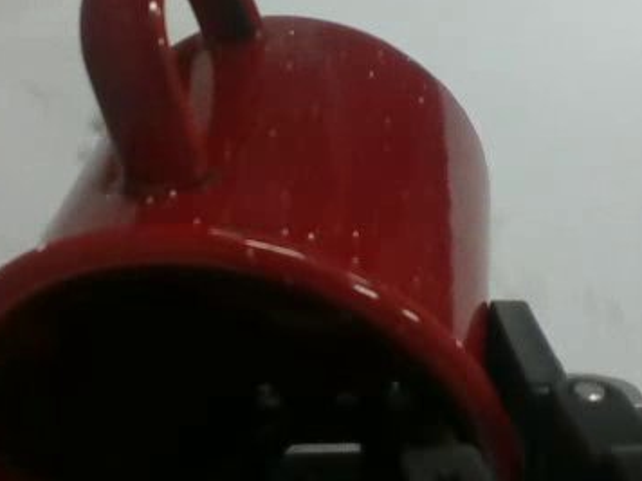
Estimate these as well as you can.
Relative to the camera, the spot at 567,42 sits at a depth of 0.383 meters.
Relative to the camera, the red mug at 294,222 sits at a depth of 0.135 meters.
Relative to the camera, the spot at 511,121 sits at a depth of 0.379 meters.
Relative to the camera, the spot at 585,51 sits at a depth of 0.382 meters.
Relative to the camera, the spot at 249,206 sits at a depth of 0.136 meters.
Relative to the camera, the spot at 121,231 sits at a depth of 0.130 meters.
